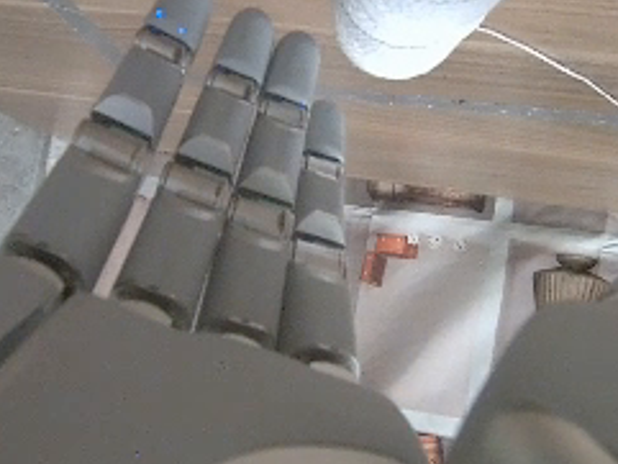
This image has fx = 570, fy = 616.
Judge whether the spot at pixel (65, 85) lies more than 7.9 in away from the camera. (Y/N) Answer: Y
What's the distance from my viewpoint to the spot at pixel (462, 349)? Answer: about 620 mm
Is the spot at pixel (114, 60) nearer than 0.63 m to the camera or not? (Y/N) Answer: Y
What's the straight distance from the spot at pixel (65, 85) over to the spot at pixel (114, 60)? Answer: about 97 mm
